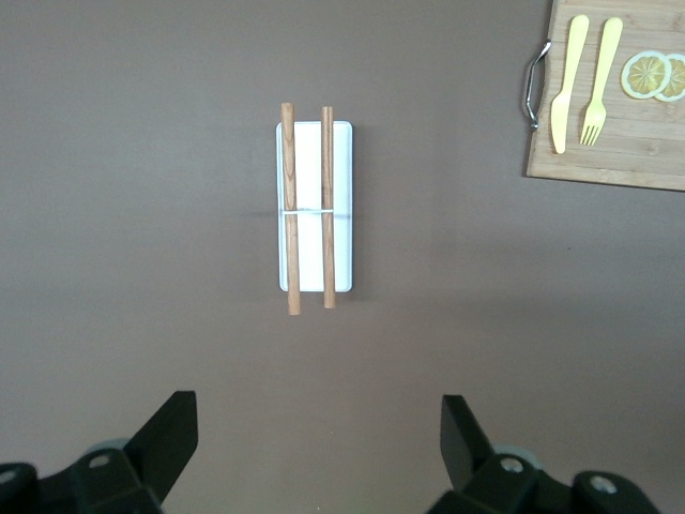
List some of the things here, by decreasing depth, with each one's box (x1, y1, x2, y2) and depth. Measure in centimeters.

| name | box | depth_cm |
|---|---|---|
| wooden serving tray | [527, 0, 685, 191] | 55.8 |
| white rectangular tray | [276, 121, 352, 292] | 55.7 |
| yellow fork | [580, 17, 623, 146] | 55.1 |
| lemon slice | [621, 50, 671, 100] | 54.4 |
| yellow knife | [550, 15, 589, 154] | 53.7 |
| wooden stick | [280, 103, 301, 315] | 45.4 |

